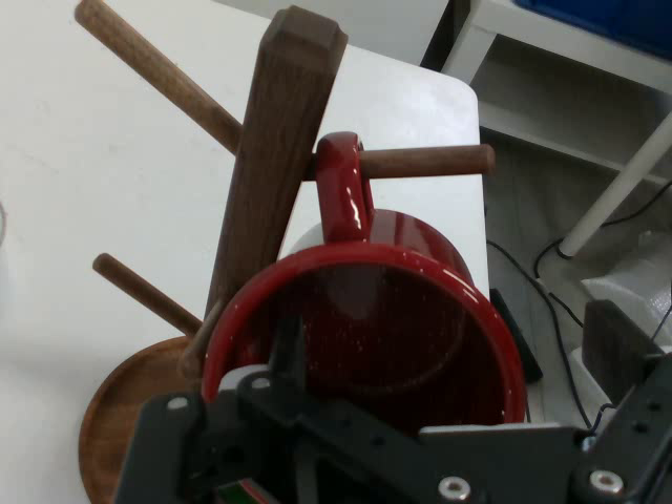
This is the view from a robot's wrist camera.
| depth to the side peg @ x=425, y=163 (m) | 0.200 |
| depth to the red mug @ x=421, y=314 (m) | 0.259 |
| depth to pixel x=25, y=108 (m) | 0.535 |
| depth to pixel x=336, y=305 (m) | 0.264 |
